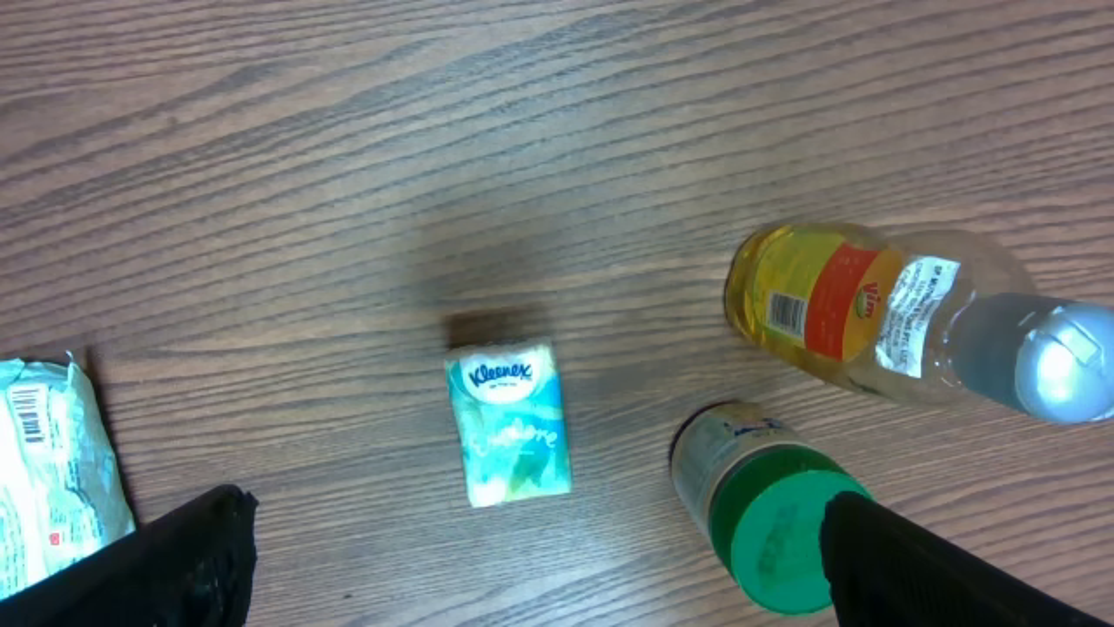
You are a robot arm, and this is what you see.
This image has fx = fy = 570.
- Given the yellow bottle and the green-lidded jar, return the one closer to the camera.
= yellow bottle
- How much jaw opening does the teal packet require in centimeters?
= 5.0
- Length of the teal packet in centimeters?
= 7.6
